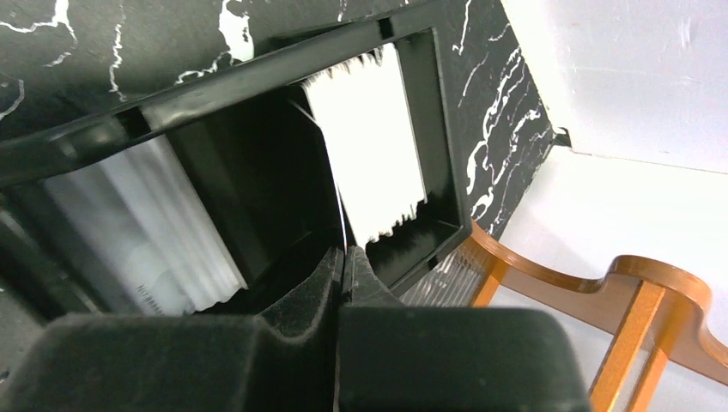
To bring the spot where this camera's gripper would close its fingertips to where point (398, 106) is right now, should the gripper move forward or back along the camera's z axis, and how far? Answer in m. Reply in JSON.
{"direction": "forward", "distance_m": 0.020}

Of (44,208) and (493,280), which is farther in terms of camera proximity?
(493,280)

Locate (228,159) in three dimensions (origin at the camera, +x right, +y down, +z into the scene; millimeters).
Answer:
(-65, -24, 177)

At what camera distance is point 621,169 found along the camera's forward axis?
0.412 m

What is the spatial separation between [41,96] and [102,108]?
0.061 feet

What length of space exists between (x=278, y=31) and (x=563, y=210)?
364 mm

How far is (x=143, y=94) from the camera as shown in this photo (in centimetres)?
15.8

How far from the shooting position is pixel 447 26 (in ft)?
0.867

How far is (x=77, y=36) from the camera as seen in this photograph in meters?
0.139

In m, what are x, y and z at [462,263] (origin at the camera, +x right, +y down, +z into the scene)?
(0.088, 0.048, 0.335)

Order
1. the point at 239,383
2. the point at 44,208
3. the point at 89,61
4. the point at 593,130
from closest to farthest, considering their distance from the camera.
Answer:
the point at 239,383
the point at 44,208
the point at 89,61
the point at 593,130

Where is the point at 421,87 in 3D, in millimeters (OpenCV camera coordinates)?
(26, -55, 167)

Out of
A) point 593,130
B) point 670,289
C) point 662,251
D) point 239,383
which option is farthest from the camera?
point 593,130

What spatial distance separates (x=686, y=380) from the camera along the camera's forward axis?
0.264m

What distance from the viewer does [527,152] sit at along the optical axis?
1.273 feet

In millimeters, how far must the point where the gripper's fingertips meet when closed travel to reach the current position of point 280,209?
65

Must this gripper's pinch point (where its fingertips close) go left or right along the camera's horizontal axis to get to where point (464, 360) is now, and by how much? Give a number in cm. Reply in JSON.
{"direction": "right", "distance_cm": 1.6}

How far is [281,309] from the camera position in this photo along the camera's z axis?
83 mm

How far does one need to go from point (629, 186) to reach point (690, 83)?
12.7 cm

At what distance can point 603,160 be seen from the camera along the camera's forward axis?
0.430 m

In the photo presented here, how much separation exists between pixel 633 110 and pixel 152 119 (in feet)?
1.352

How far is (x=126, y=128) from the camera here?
0.292 ft

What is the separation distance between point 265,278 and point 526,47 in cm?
30.3

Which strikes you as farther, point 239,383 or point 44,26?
point 44,26

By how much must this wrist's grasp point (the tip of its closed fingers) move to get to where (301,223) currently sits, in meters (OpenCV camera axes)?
(-0.028, -0.010, 0.060)

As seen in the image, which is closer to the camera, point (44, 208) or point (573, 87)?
point (44, 208)

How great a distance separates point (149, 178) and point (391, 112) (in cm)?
10.3
